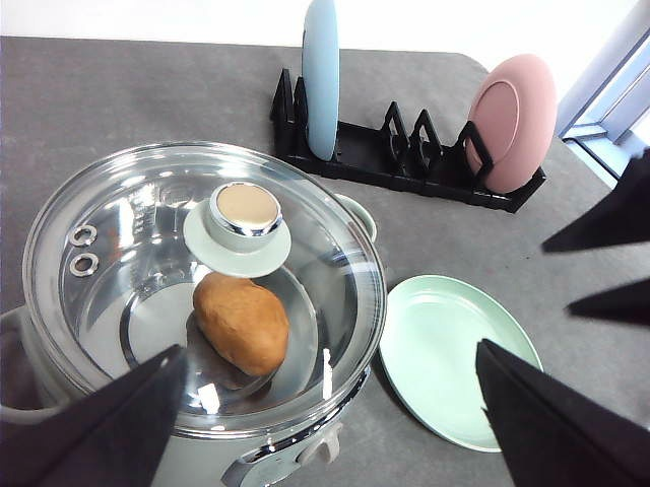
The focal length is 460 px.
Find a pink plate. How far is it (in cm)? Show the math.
Location: (514, 121)
Endpoints: (512, 57), (512, 191)
Span in the image = 191 - 57 = 134 px
Real span: about 18.9 cm
Distance = focal length * real span / span in the image = 460 * 18.9 / 134 = 64.9 cm
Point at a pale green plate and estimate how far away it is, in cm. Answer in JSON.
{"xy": [457, 361], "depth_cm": 52.4}
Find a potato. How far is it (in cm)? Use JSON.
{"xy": [242, 322], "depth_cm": 34.6}
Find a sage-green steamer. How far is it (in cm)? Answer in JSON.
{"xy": [204, 305], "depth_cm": 35.4}
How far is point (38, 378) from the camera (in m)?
0.265
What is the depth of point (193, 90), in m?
0.678
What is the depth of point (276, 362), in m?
0.359
